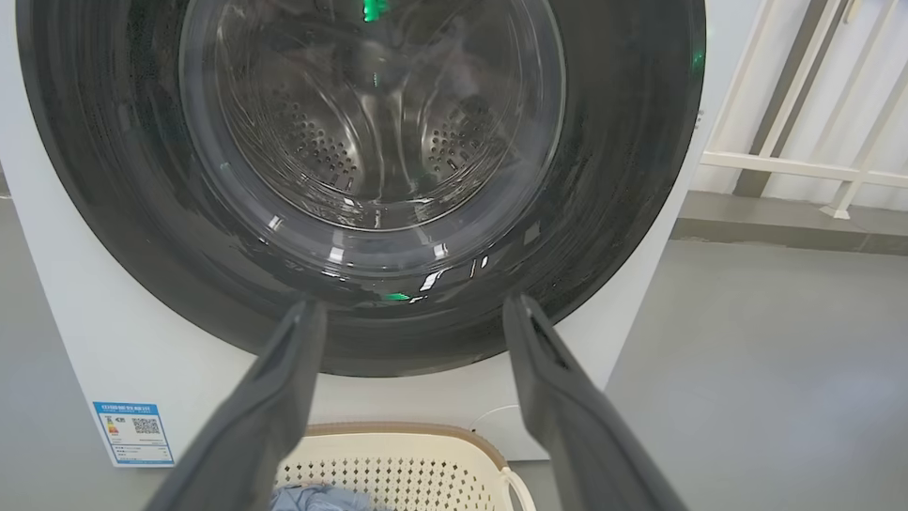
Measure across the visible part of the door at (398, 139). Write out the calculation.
Real size ≈ 44.2 cm
Edges: (42, 139), (689, 139)
Size in pixels = 689 − 42 = 647 px
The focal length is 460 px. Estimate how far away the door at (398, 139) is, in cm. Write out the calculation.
Distance = focal length × real size ÷ size in pixels = 460 × 44.2 ÷ 647 = 31.4 cm
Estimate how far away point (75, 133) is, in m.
0.30
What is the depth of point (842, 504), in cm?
57.1
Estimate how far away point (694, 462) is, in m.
0.61
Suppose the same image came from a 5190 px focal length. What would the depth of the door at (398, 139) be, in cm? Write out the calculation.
Distance = focal length × real size ÷ size in pixels = 5190 × 44.2 ÷ 647 = 354.6 cm
